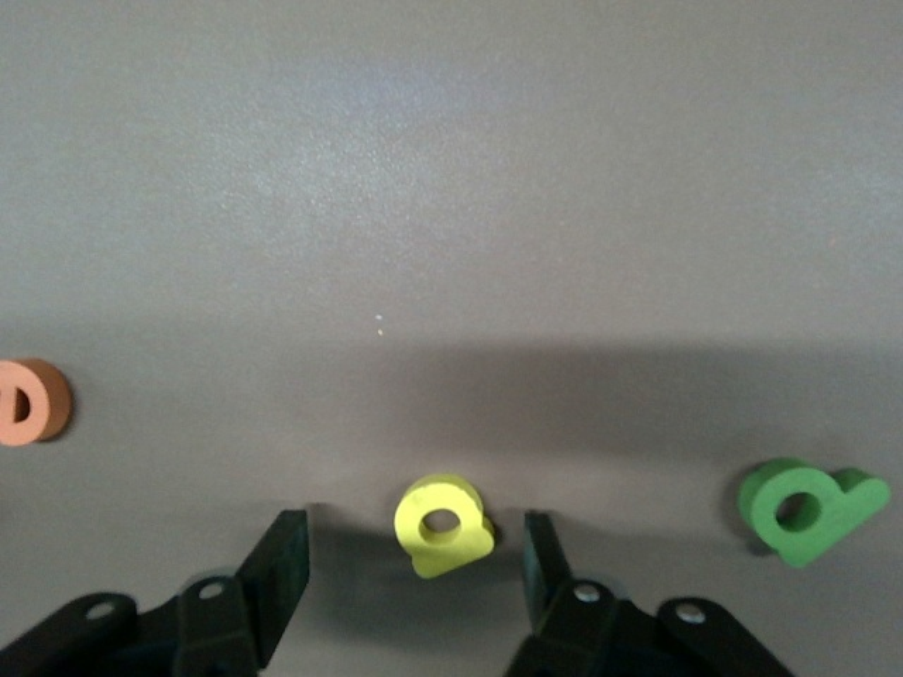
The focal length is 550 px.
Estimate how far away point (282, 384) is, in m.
0.16
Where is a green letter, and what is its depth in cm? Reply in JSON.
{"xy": [809, 511], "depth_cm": 14.4}
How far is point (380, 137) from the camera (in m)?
0.15
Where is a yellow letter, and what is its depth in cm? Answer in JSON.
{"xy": [445, 525], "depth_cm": 15.5}
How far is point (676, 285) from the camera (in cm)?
14.5
